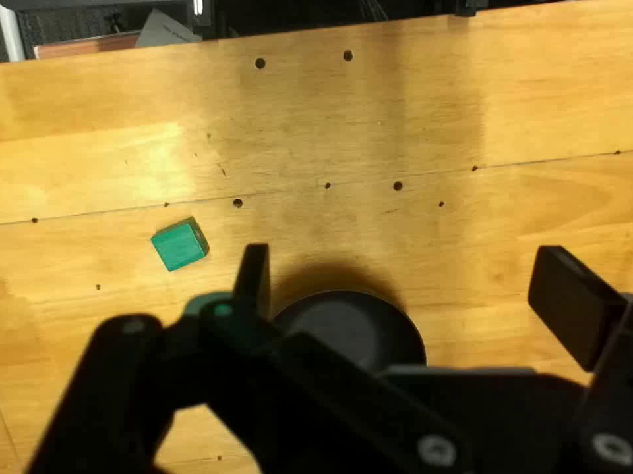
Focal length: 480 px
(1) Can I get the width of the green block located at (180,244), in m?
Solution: 0.047 metres
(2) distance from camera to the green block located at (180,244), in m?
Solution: 0.472 metres
